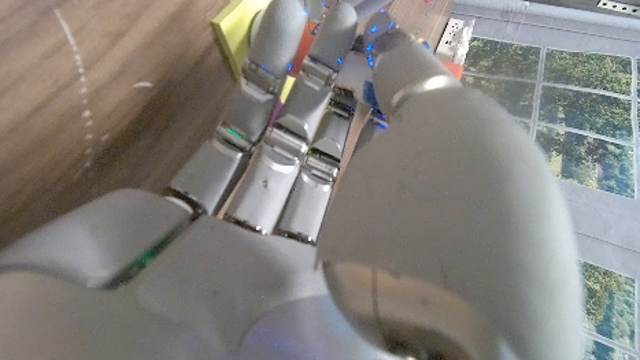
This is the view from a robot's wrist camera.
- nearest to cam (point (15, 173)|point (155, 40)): point (15, 173)
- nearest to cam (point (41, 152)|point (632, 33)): point (41, 152)
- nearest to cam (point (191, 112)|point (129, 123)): point (129, 123)
